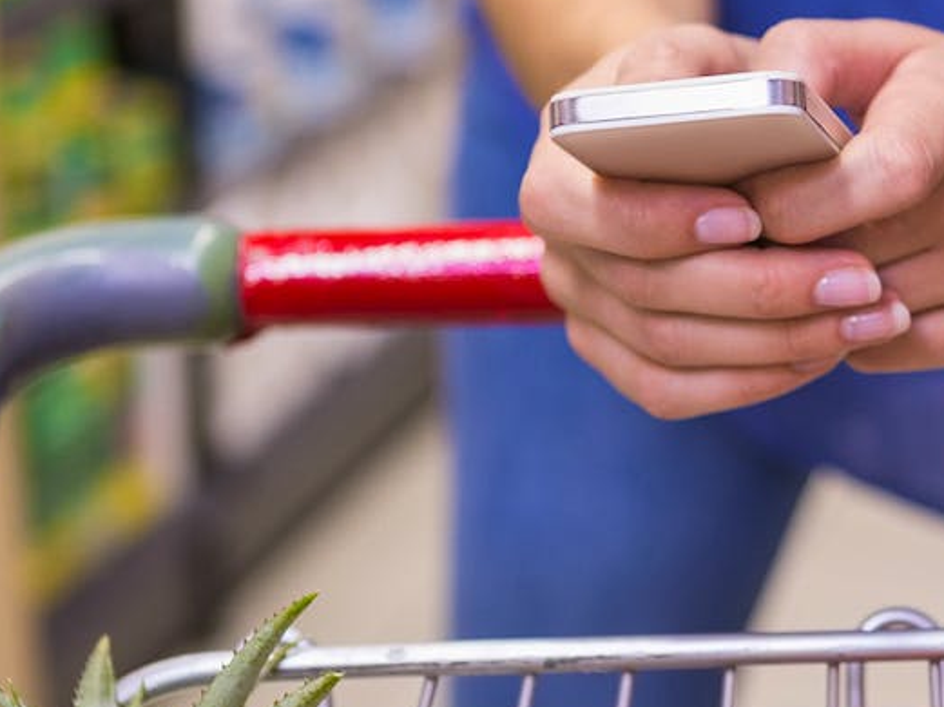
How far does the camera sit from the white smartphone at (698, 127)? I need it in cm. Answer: About 87.0 cm.
